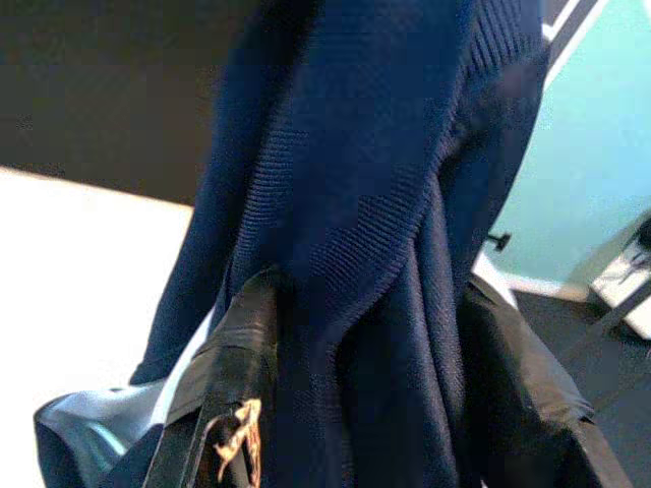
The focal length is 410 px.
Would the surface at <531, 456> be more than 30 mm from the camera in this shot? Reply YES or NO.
YES
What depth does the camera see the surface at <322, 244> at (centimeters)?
9.1 cm
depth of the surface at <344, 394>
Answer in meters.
0.089 m
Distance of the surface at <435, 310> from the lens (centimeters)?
7.4 cm
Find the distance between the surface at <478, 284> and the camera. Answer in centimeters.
8.1 cm
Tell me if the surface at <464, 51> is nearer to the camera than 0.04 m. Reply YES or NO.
NO
